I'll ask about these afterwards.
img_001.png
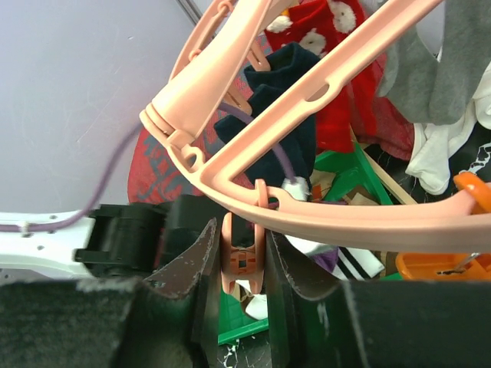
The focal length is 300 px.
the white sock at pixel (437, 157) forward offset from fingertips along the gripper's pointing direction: 24.3 cm.
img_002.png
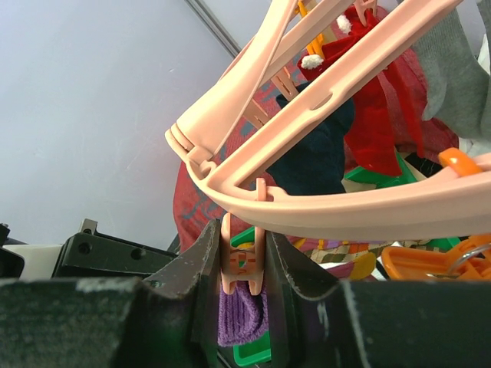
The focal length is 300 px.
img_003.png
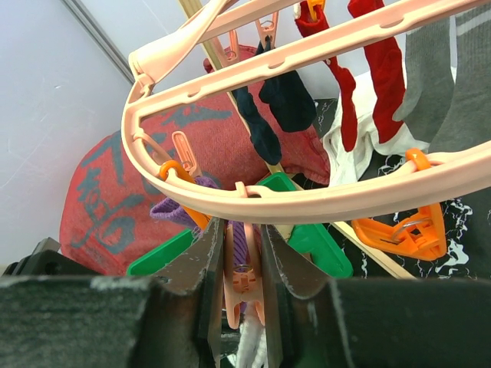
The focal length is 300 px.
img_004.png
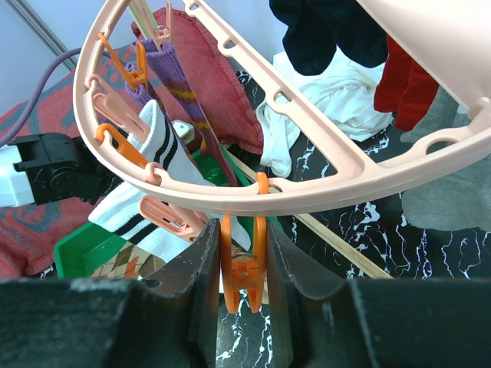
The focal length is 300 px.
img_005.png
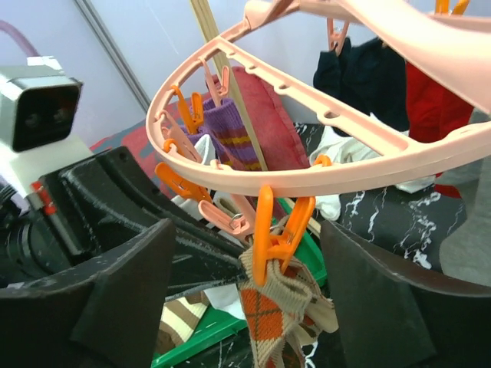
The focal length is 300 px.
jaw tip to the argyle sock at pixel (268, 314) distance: 6.6 cm.
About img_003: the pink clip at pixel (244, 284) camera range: 13.2 cm.
